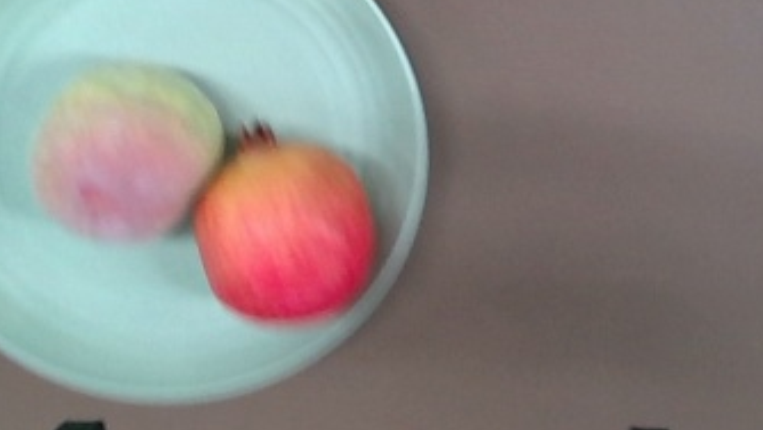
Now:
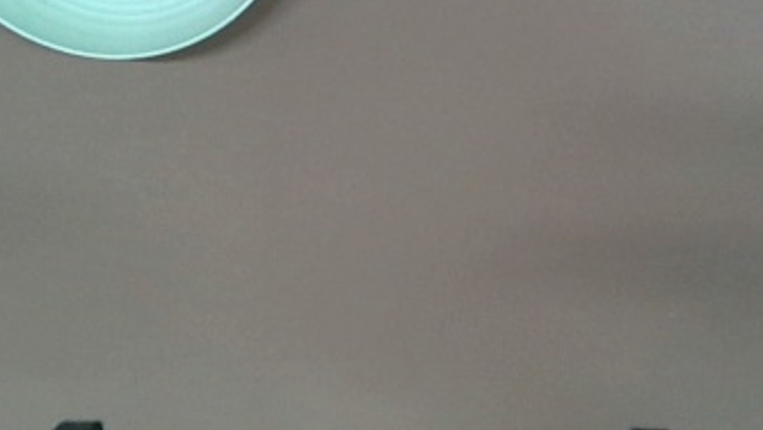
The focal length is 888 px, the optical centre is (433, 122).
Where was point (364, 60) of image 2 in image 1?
[451, 385]
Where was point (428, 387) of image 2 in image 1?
out of view
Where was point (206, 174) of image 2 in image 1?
out of view
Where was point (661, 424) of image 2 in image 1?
on the gripper
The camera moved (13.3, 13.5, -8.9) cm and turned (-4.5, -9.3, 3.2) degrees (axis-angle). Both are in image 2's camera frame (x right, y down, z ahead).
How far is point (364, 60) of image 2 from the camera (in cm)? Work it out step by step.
Same point in image 1: (451, 385)
Lens distortion: small
Without the rotation = (451, 385) rotated by (4.5, 9.3, -3.2) degrees = (608, 309)
Disparity in y = 309 - 60 = 249 px
Pixels from centre = 309 - 122 = 187 px
Depth = (focal length * move down - pixels from centre * move ahead) / disparity = (888 * 13.5 - 187 * (-8.9)) / 249 = (11988 - (-1664.3)) / 249 = 13652.3 / 249 = 54.8 cm
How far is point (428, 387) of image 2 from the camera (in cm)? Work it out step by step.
Same point in image 1: out of view, so can't triangulate
Estimated depth: about 60.5 cm
